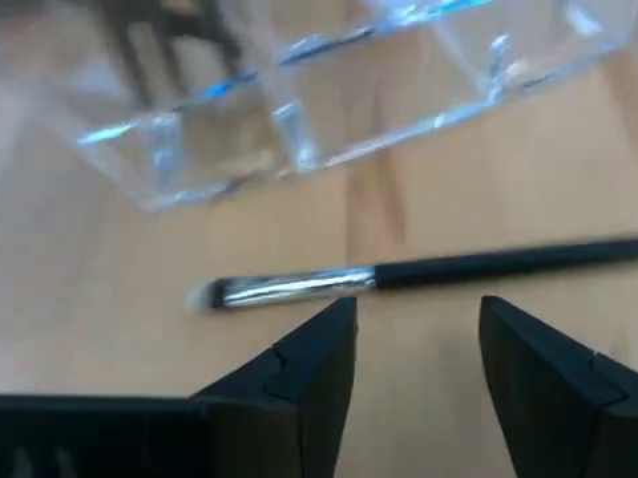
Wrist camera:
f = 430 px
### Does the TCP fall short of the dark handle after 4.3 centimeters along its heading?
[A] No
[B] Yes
[A]

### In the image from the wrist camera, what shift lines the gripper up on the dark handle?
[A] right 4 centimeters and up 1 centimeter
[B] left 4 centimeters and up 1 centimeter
[A]

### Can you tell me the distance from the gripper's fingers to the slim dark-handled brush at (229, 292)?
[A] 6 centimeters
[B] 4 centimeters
[A]

